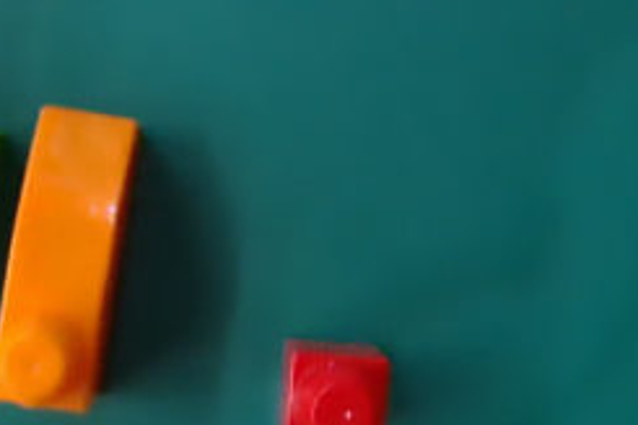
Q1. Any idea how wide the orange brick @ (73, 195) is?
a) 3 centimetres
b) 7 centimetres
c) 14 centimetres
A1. a)

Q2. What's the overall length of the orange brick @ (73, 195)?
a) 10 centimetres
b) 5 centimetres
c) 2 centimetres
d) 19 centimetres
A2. a)

